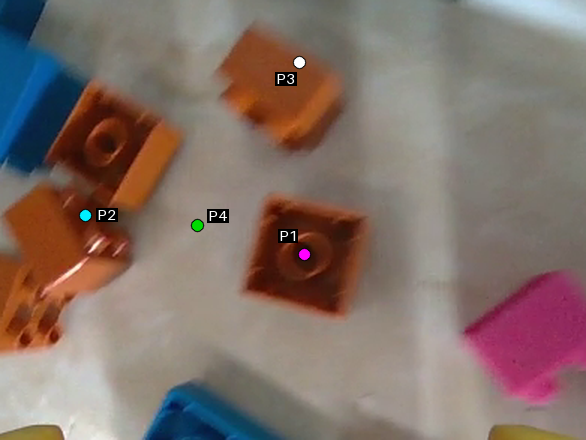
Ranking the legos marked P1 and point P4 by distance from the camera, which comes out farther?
Point P4.

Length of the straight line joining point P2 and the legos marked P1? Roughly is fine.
7 centimetres.

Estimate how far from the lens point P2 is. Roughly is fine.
19 centimetres.

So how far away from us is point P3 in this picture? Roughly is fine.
18 centimetres.

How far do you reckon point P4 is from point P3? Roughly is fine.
7 centimetres.

